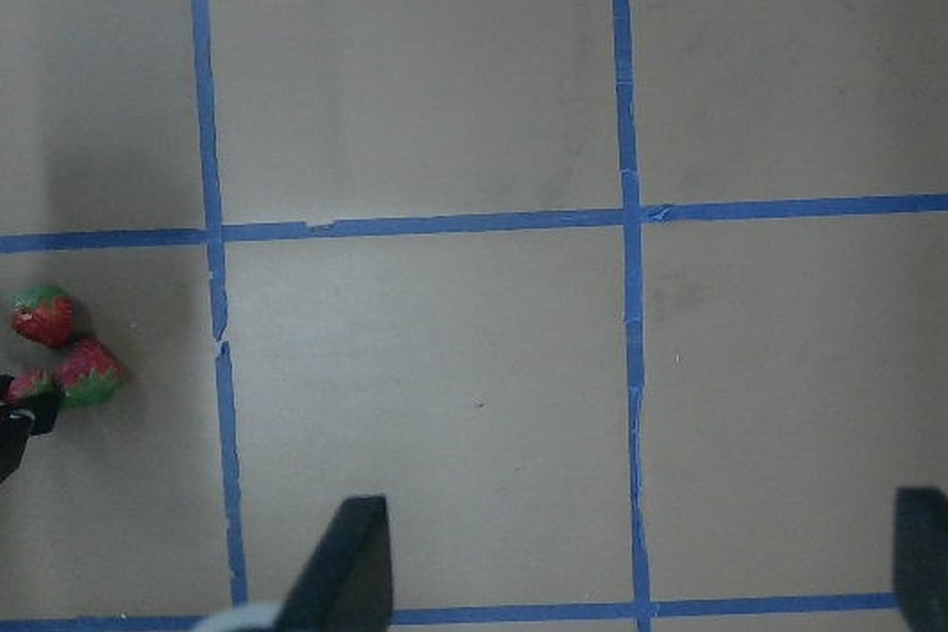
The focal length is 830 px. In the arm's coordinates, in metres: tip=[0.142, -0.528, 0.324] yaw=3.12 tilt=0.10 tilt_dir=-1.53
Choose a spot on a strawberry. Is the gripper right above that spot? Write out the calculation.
Strawberry: pixel (41, 309)
Spot straight below the gripper: (605, 307)
Gap right in the image ≈ -0.316 m
Gap up in the image ≈ 0.007 m
Image right, in the arm's axes = (cos(yaw), sin(yaw)) = (cos(3.12), sin(3.12)) = (-1.000, 0.022)
Image up, in the arm's axes = (-sin(yaw), cos(yaw)) = (-0.022, -1.000)
Move = gap right × image right + gap up × image up = -0.316 × (-1.000, 0.022) + 0.007 × (-0.022, -1.000) = (0.316, -0.014) m
Goal = tip + move = (0.142, -0.528) + (0.316, -0.014) = (0.458, -0.542) m
Distance to move = √(0.316² + (-0.014)²) = 0.316 m
Lined up (within 0.02 m)? 0.316 ≥ 0.02, so no
